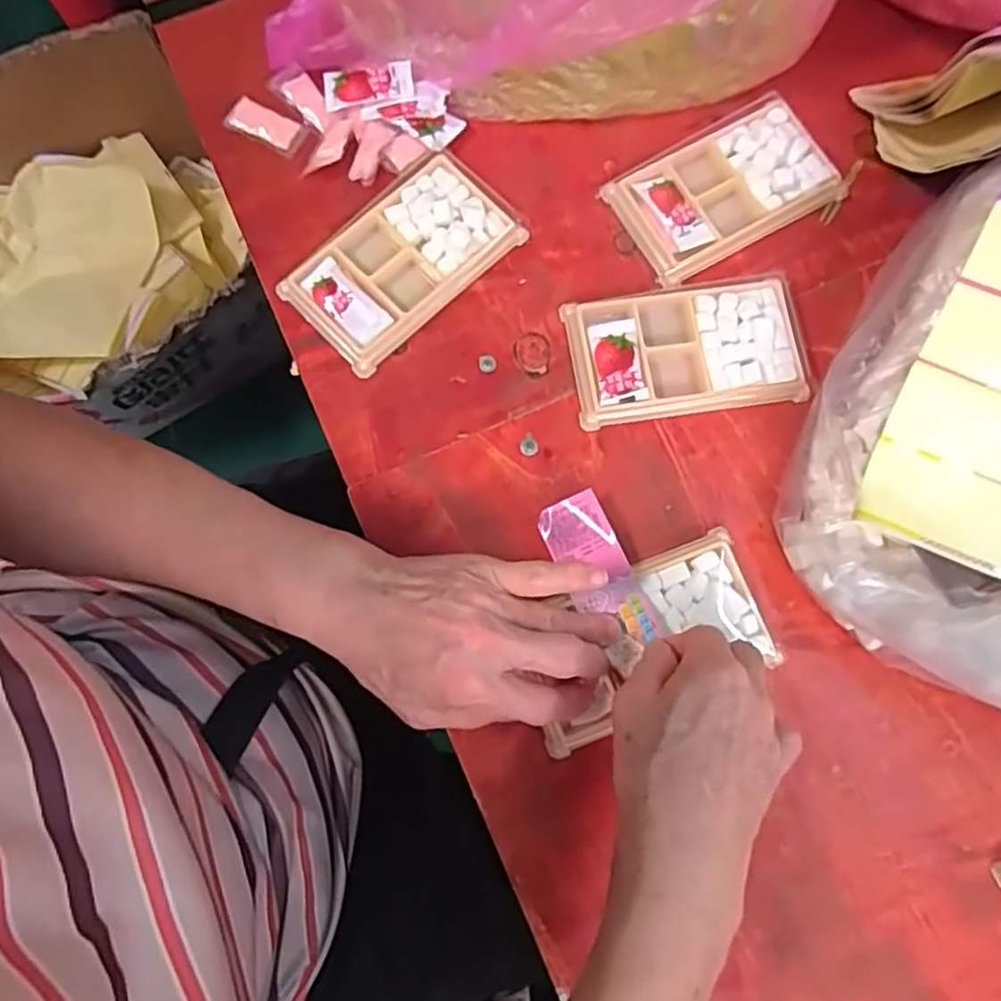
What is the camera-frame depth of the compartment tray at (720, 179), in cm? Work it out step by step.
Opposite edges: (633, 242), (815, 141)
Physical size parallel to the image plane ≈ 13.1 cm
Apparent size = √((815 - 633)² + (242 - 141)²) = 208 px
Focal length ≈ 710 px
Distance = focal length × physical size / apparent size = 710 × 13.1 / 208 = 44.7 cm
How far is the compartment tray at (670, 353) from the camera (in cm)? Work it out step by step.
Opposite edges: (572, 367), (800, 336)
Physical size parallel to the image plane ≈ 13.8 cm
Apparent size = √((800 - 572)² + (367 - 336)²) = 230 px
Distance = focal length × physical size / apparent size = 710 × 13.8 / 230 = 42.6 cm
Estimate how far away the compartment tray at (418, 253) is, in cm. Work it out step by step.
Opposite edges: (318, 333), (487, 185)
Physical size parallel to the image plane ≈ 13.7 cm
Apparent size = √((487 - 318)² + (333 - 185)²) = 225 px
Distance = focal length × physical size / apparent size = 710 × 13.7 / 225 = 43.2 cm
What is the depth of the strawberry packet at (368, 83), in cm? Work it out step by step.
Opposite edges: (324, 94), (413, 79)
Physical size parallel to the image plane ≈ 5.7 cm
Apparent size = √((413 - 324)² + (94 - 79)²) = 90 px
Distance = focal length × physical size / apparent size = 710 × 5.7 / 90 = 45.0 cm
